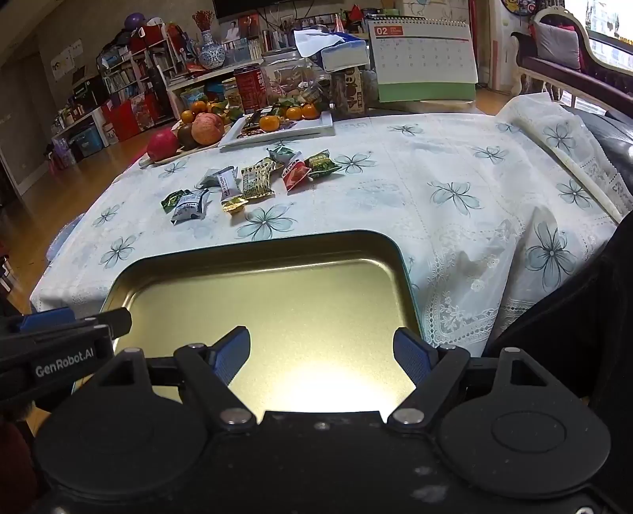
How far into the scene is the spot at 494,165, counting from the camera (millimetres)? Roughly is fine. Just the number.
410
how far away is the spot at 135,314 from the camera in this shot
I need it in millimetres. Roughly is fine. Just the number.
278
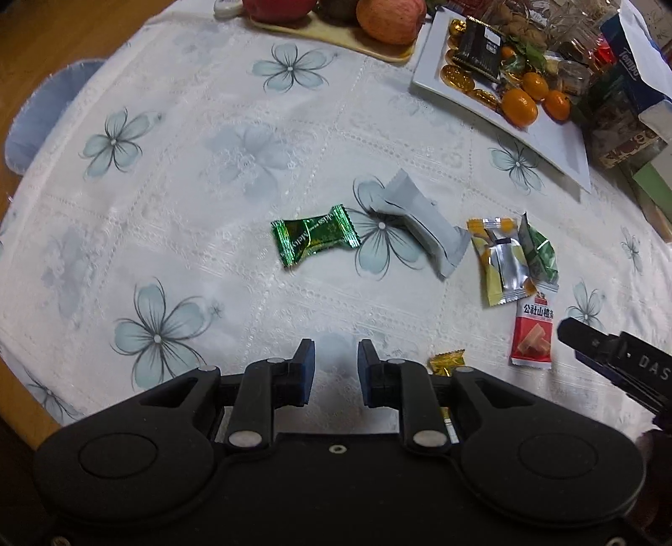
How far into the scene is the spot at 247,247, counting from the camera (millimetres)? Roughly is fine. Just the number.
213
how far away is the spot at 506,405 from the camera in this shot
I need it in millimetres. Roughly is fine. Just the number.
75
